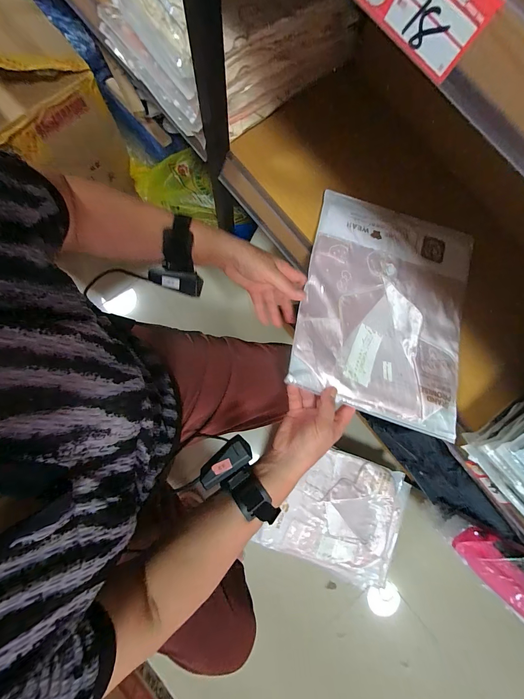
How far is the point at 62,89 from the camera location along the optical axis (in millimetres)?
624

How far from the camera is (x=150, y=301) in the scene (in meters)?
0.96

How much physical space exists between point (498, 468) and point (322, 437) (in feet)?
0.86

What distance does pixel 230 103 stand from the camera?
18.34 inches

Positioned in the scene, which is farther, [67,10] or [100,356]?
[67,10]

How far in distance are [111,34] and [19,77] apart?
0.27m

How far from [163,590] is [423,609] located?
1.56m

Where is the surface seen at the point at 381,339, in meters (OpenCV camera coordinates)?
(0.181, -0.015, 0.447)

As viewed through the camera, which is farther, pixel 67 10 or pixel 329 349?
pixel 67 10

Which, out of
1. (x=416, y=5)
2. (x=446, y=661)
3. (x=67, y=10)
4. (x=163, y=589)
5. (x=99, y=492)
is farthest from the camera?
(x=446, y=661)

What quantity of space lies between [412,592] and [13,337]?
6.259 feet

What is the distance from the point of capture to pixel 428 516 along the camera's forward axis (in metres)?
0.80

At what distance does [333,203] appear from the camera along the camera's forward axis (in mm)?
492

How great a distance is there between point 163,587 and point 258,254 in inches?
15.53

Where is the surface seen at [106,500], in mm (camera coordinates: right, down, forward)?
(-126, 122, 238)

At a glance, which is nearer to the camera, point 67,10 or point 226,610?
point 226,610

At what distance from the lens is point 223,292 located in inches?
37.80

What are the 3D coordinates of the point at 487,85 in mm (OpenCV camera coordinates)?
(133, -156, 174)

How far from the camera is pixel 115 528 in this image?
0.791 ft

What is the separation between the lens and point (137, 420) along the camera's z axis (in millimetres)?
272

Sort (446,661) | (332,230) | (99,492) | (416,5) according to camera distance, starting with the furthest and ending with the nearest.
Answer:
(446,661) > (332,230) > (99,492) > (416,5)

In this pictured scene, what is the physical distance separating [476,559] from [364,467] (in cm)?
27.4

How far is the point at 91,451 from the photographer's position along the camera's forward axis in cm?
23.5
